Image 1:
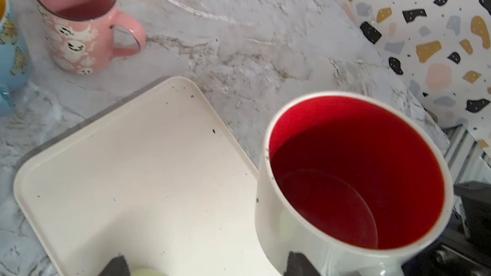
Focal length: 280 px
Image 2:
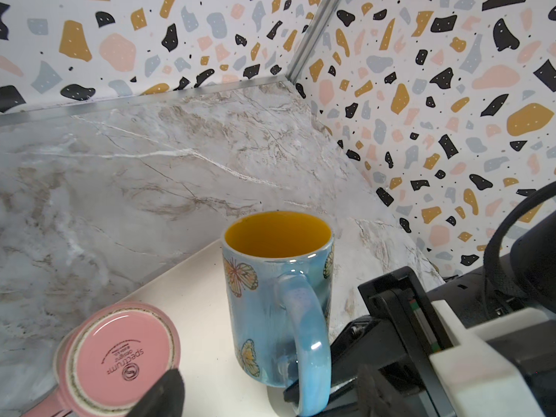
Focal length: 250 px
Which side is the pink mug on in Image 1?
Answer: Left
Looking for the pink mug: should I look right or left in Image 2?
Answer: Left
